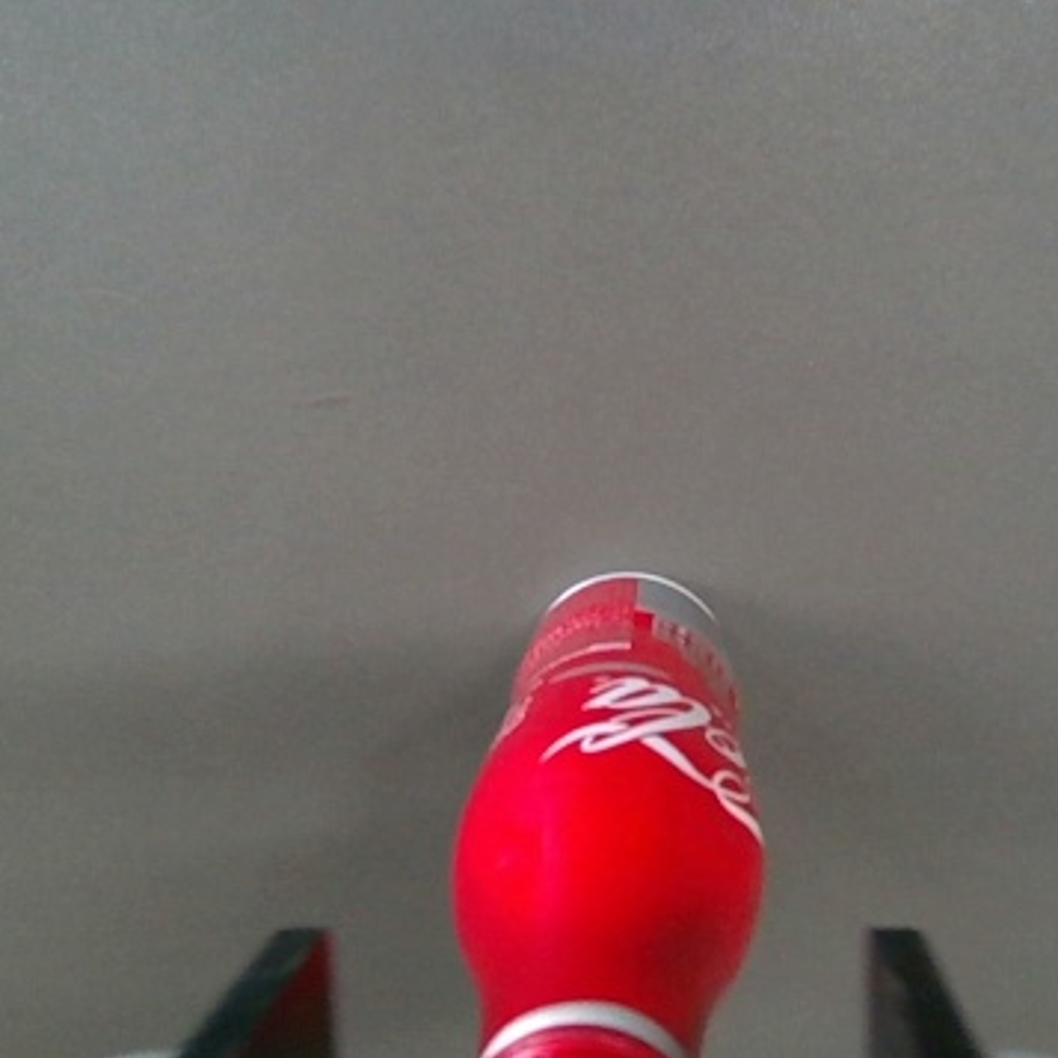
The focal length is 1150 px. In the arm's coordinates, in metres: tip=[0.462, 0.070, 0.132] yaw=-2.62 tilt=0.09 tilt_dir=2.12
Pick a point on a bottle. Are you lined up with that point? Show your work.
Bottle: pixel (606, 863)
Spot straight below the gripper: (584, 968)
Error right in the image ≈ 0.005 m
Error up in the image ≈ 0.020 m
Image right, in the arm's axes = (cos(yaw), sin(yaw)) = (cos(-2.62), sin(-2.62)) = (-0.867, -0.498)
Image up, in the arm's axes = (-sin(yaw), cos(yaw)) = (0.498, -0.867)
Move = error right × image right + error up × image up = 0.005 × (-0.867, -0.498) + 0.020 × (0.498, -0.867) = (0.006, -0.020) m
Goal = tip + move = (0.462, 0.070) + (0.006, -0.020) = (0.468, 0.050) m
Length of the move = √(0.006² + (-0.020)²) = 0.021 m
Lined up (within 0.02 m)? 0.021 ≥ 0.02, so no
